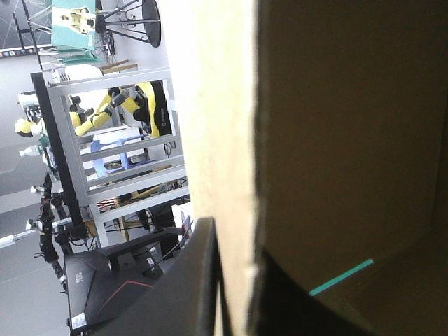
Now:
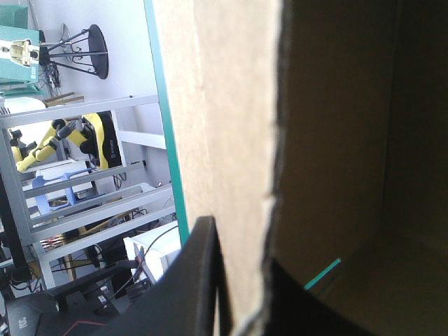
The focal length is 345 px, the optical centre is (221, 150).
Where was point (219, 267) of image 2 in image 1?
on the gripper
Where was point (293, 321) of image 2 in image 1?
on the gripper
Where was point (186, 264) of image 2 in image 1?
on the gripper
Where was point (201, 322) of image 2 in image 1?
on the gripper
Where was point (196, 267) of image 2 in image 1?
on the gripper
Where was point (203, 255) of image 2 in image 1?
on the gripper
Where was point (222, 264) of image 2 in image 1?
on the gripper
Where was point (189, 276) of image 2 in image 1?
on the gripper
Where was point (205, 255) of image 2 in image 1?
on the gripper
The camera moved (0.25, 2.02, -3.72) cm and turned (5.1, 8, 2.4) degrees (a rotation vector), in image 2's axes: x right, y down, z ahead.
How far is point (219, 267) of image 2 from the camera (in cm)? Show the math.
Same point in image 1: it moves with the camera, so can't triangulate
Depth by eye ≈ 9.0 cm
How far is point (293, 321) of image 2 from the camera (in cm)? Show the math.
Same point in image 1: it moves with the camera, so can't triangulate
Depth by eye ≈ 6.1 cm
